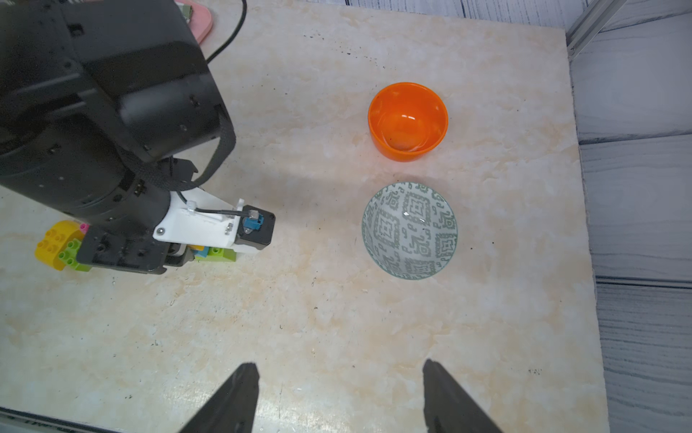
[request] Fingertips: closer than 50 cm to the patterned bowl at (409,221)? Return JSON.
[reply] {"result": true}
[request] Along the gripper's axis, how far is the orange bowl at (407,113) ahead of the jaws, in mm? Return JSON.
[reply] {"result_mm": 332}
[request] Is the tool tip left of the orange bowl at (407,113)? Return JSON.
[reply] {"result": true}
